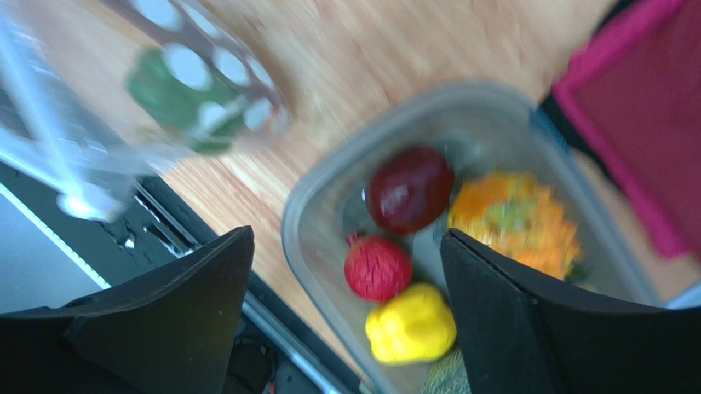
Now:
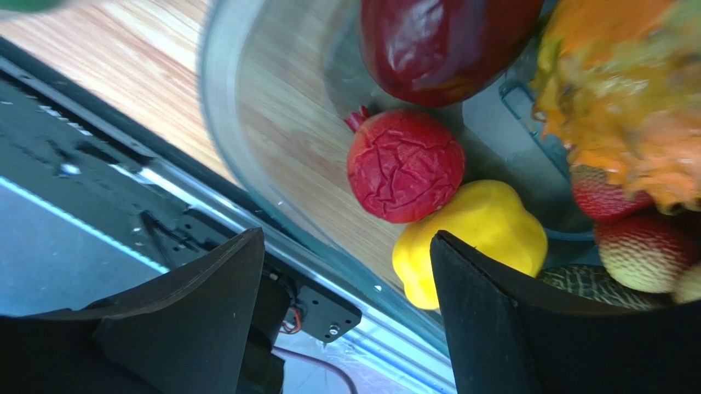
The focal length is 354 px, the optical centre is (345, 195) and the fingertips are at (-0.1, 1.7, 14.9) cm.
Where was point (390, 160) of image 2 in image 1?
[373, 261]
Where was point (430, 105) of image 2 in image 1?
[398, 234]
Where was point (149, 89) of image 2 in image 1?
[220, 199]
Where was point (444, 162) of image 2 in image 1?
[401, 266]
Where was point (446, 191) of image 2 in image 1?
[401, 285]
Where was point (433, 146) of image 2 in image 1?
[396, 257]
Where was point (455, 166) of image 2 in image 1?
[407, 271]
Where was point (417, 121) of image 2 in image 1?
[388, 243]
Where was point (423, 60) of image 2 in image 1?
[397, 211]
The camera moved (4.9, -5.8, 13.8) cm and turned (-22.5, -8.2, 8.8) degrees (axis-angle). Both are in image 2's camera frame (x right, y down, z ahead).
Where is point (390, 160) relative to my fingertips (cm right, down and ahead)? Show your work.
In image 1: (373, 261)
Lens distortion: small
Corrected for the turn = (373, 261) rotated by (22.5, 8.2, -8.8) degrees = (425, 111)
Shift in y = 111 − 160 = -49 px
Pixels from centre = 111 − 195 = -84 px
Depth = (focal length × move down − pixels from centre × move ahead) / shift = (354 × (-5.8) − (-84) × 13.8) / (-49) = (-2053.2 − (-1159.2)) / (-49) = -894 / (-49) = 18.2 cm
Right of the camera = (x − centre x) × depth / focal length = (390 − 345) × 18.2 / 354 = 2.3 cm
Down from the camera = (y − centre y) × depth / focal length = (160 − 195) × 18.2 / 354 = -1.8 cm
From the fingertips = (right, down, depth) − fingertips = (2.3, -1.8, 18.2) − (-0.1, 1.7, 14.9) = (2.4, -3.5, 3.3) cm
If I closed now, would that point be between the fingertips? no
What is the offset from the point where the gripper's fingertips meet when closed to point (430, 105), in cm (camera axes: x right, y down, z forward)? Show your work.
In image 1: (398, 234)
Lens distortion: small
Corrected for the turn = (398, 234) rotated by (22.5, 8.2, -8.8) degrees = (450, 78)
Shift in y = 78 − 105 = -27 px
Pixels from centre = 78 − 195 = -117 px
Depth = (focal length × move down − pixels from centre × move ahead) / shift = (354 × (-5.8) − (-117) × 13.8) / (-27) = (-2053.2 − (-1614.6)) / (-27) = -438.6 / (-27) = 16.2 cm
Right of the camera = (x − centre x) × depth / focal length = (430 − 345) × 16.2 / 354 = 3.9 cm
Down from the camera = (y − centre y) × depth / focal length = (105 − 195) × 16.2 / 354 = -4.1 cm
From the fingertips = (right, down, depth) − fingertips = (3.9, -4.1, 16.2) − (-0.1, 1.7, 14.9) = (4.0, -5.8, 1.3) cm
If I closed now, would that point be between the fingertips? no
